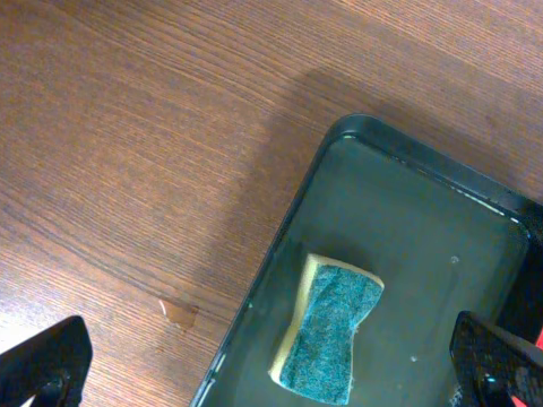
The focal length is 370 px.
I'd like to know the distance between point (106,71) and point (115,230). [millimeters] Digits only.
Answer:
124
Distance between point (419,85) and point (474,43) please
[millimeters] Digits only.
Answer:
60
Depth to point (61,135), please. [millimeters] Digits only.
Answer:
282
From the camera's point of view, is point (8,326) more than 100 mm away?
Answer:
Yes
What distance is point (474,26) from the camera at (millimeters)? Digits only.
Answer:
298
How far from point (474,26) is point (61,135) (millimeters)? Digits only.
Answer:
342
